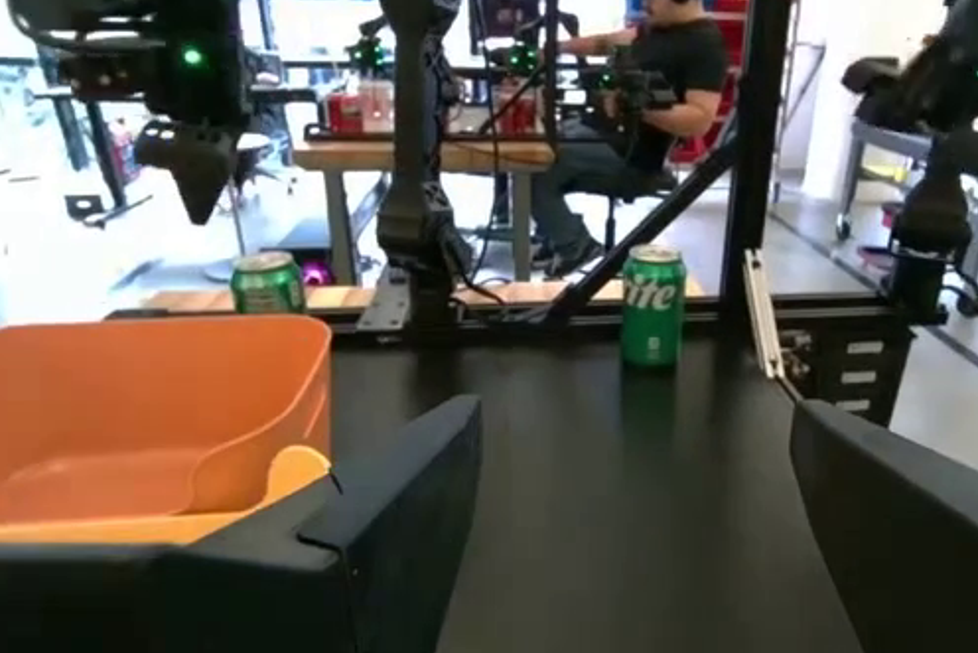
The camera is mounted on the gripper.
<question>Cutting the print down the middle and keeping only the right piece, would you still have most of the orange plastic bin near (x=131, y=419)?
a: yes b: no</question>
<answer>b</answer>
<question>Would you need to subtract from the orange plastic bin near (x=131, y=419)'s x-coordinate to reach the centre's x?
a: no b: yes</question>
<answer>a</answer>
